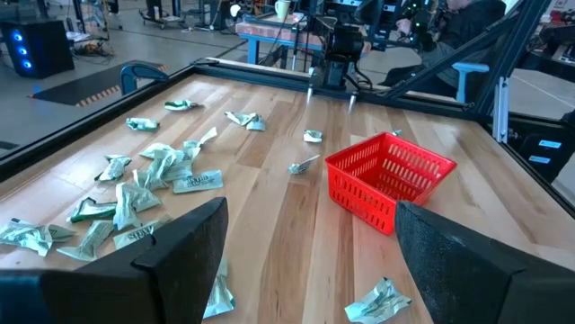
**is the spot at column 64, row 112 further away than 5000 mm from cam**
No.

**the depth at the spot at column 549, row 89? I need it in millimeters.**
The range from the camera to the spot at column 549, row 89 is 3026 mm.

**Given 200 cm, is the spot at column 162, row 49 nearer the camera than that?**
No.

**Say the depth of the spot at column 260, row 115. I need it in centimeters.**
The estimated depth of the spot at column 260, row 115 from the camera is 58.3 cm.

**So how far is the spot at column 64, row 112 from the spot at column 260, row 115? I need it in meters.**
The estimated distance from the spot at column 260, row 115 to the spot at column 64, row 112 is 2.210 m.

